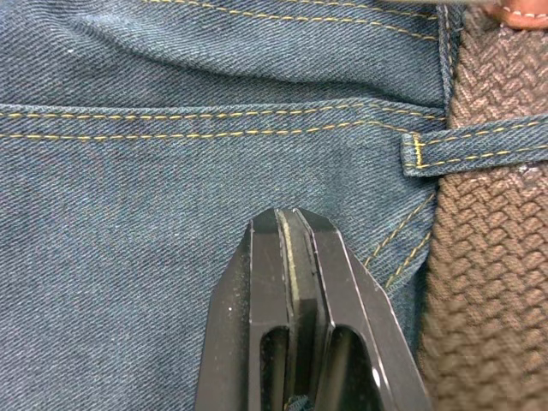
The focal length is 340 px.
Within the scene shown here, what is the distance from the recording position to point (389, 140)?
0.096 metres

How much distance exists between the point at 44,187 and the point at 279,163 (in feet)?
0.213

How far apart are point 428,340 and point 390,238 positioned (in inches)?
1.07

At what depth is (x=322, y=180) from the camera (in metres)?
0.098

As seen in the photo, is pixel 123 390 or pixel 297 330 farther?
pixel 123 390

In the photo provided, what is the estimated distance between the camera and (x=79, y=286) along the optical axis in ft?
0.299

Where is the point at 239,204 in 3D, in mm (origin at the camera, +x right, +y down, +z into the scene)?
(-10, 0, 98)

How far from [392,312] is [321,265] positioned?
15 mm

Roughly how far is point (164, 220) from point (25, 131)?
4.4cm

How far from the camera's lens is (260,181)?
9.9 cm

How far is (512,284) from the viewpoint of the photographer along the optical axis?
78mm

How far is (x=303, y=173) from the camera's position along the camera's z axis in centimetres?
9.9

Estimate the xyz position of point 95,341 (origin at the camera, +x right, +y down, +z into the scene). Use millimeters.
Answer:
(-47, 36, 89)

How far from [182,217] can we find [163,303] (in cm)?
2.4

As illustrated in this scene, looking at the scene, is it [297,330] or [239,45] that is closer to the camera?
[297,330]

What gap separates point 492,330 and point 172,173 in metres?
0.090

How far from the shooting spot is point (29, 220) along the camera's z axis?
0.297ft

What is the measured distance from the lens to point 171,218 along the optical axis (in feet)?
0.313

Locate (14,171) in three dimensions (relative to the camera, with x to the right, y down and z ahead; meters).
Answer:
(-0.069, -0.009, 0.090)

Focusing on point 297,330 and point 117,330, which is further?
point 117,330

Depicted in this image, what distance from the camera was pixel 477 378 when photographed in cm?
7.7
